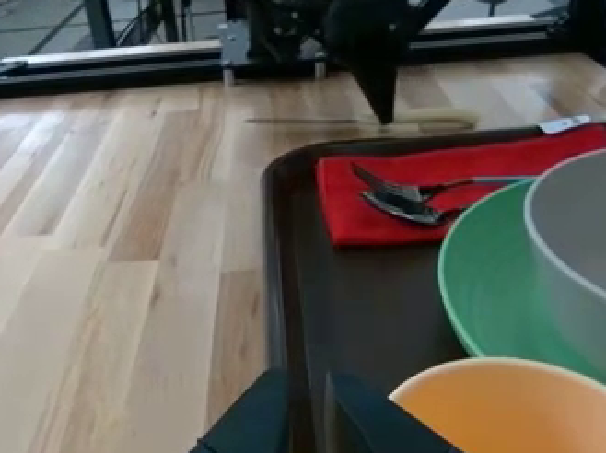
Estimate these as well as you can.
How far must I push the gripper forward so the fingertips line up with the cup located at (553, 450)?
Approximately 67 millimetres.
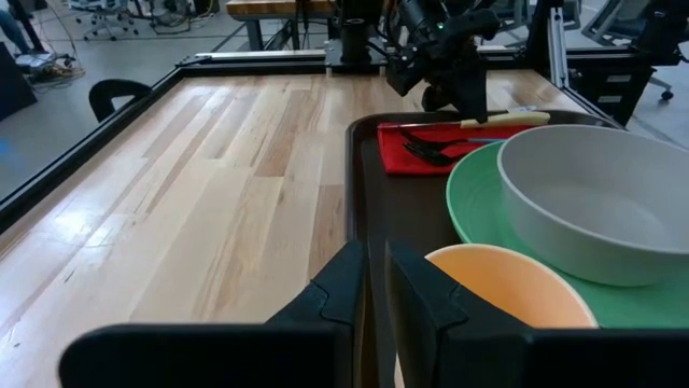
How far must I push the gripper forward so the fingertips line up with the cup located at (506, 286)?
Approximately 67 millimetres.
